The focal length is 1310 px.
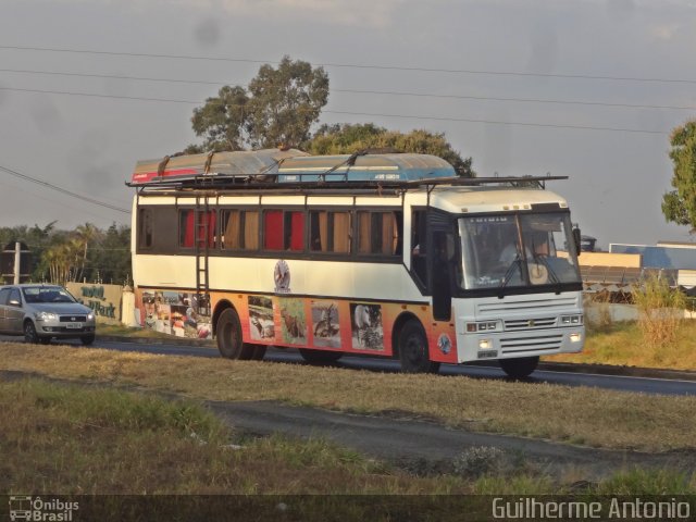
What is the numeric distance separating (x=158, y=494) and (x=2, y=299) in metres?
28.4

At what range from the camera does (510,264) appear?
2119 cm

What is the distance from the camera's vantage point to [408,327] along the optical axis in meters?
22.3

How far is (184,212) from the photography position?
27.2 meters

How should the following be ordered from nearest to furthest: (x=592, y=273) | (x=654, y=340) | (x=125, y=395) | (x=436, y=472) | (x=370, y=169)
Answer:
1. (x=436, y=472)
2. (x=125, y=395)
3. (x=370, y=169)
4. (x=654, y=340)
5. (x=592, y=273)

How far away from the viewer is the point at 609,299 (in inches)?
1479

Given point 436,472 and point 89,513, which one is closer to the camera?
point 89,513

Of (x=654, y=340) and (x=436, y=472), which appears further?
(x=654, y=340)

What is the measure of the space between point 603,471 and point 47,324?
25.6 m

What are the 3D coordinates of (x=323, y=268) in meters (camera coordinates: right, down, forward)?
(-0.45, 0.13, 24.08)

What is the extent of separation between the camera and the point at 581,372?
26.1 m

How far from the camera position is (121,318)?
56938mm

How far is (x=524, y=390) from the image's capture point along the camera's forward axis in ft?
56.4

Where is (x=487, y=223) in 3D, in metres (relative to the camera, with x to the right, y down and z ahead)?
(2.27, -0.61, 21.33)

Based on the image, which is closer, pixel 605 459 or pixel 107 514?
pixel 107 514

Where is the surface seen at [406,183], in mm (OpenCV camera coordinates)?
(992, -1326, 22375)

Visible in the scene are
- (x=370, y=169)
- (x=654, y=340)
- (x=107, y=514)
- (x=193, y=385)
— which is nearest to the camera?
(x=107, y=514)

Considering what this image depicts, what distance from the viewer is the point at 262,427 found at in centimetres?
1403

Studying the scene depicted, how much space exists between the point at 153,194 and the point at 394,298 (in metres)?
7.94

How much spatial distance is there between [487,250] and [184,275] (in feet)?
26.4

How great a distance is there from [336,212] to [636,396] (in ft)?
28.9

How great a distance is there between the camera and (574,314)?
847 inches

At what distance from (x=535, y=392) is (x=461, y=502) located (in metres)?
8.11
